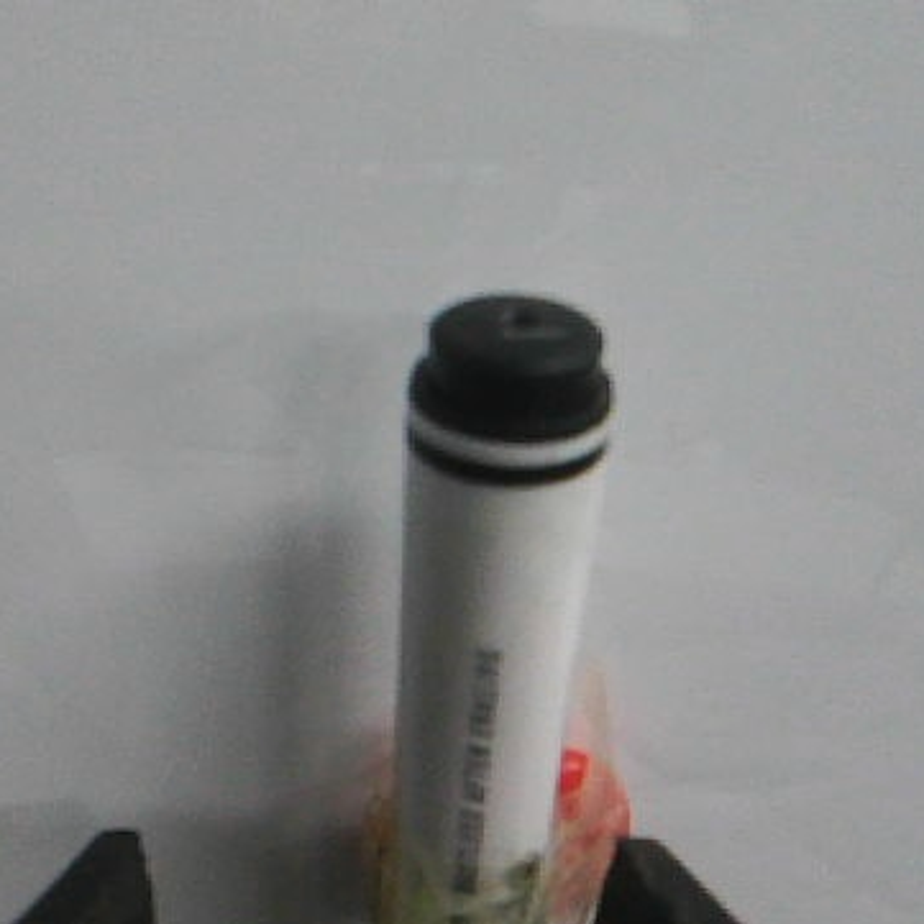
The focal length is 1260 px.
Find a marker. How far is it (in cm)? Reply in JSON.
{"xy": [510, 385], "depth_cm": 9.2}
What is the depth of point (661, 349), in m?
0.12
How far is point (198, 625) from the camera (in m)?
0.12
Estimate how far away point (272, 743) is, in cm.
12.8
